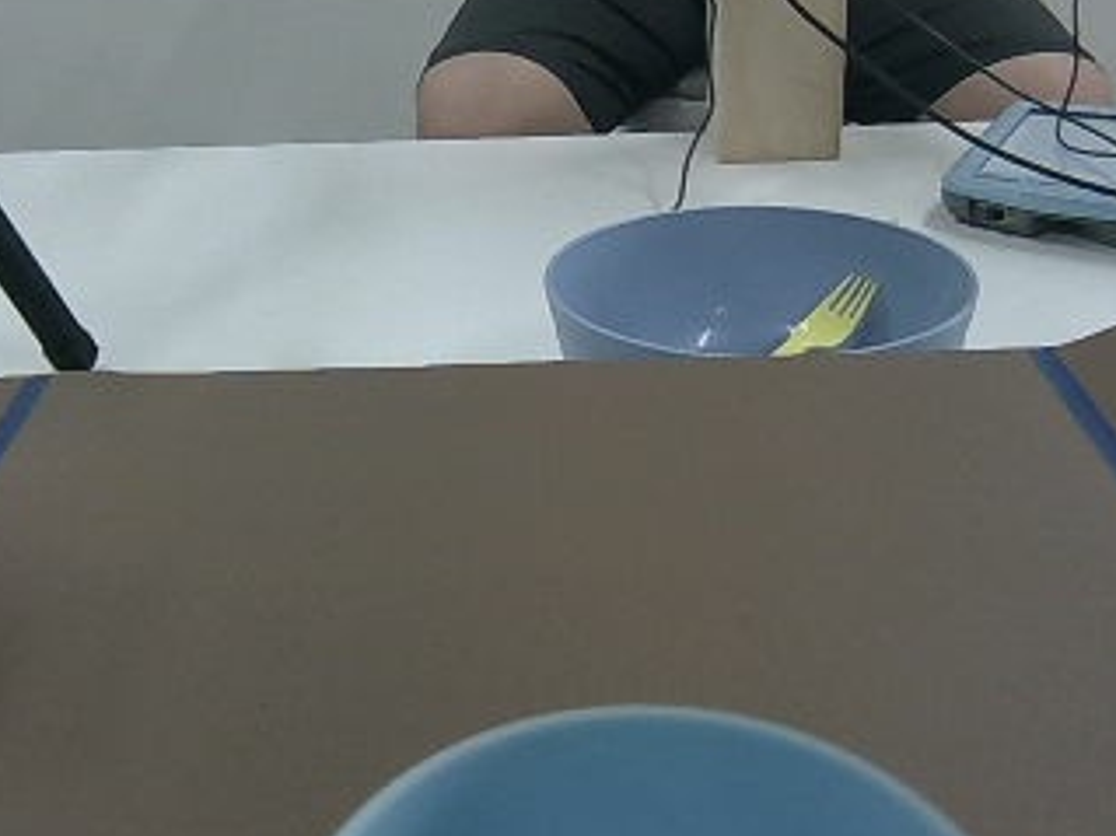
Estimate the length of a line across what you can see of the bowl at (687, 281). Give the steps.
True size ≈ 19.6 cm
Edges: (547, 286), (973, 275)
Size in the image = √((973 - 547)² + (286 - 275)²) = 426 px
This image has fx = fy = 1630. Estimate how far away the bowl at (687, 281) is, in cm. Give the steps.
Depth = focal length · true size / size in the image = 1630 · 19.6 / 426 = 75.0 cm
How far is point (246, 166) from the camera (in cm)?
124.0
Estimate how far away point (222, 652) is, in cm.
46.9
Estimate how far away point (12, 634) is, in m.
0.480
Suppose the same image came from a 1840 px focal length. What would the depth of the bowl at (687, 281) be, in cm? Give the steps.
Depth = focal length · true size / size in the image = 1840 · 19.6 / 426 = 84.7 cm
